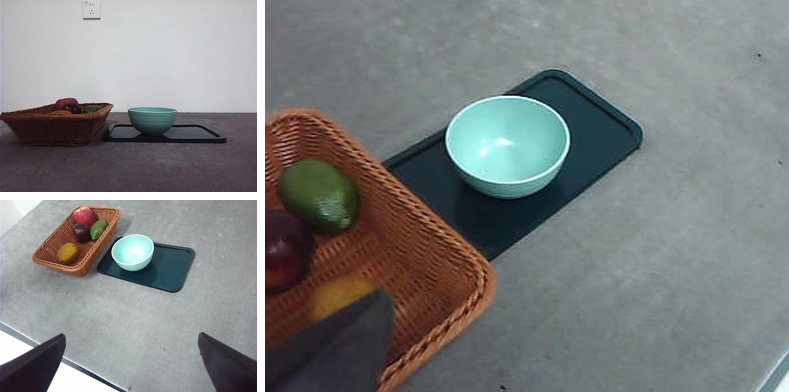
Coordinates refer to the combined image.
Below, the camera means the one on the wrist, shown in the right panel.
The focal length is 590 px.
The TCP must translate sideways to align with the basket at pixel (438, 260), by 151mm to the left.
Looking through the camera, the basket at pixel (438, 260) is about 511mm away.
